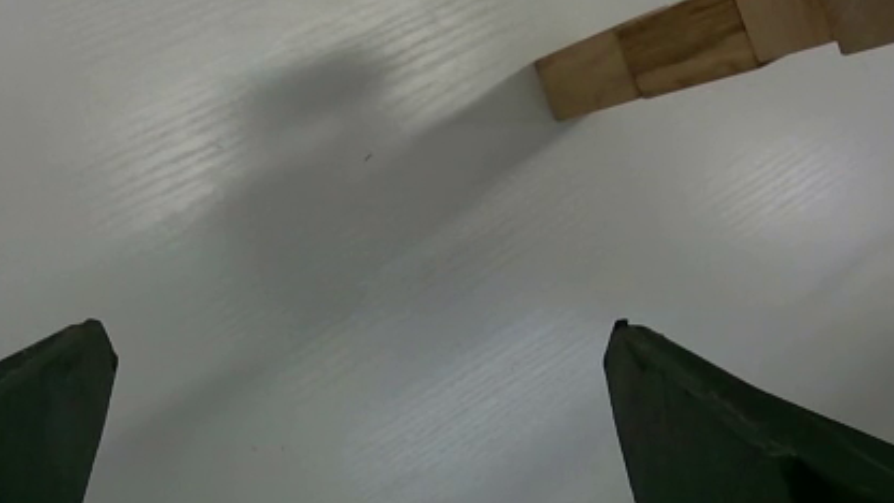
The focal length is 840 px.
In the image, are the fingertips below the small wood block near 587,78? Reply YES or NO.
YES

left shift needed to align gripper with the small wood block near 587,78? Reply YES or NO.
NO

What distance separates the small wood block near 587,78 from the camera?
13.7 inches

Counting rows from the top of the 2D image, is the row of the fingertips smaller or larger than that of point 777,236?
larger

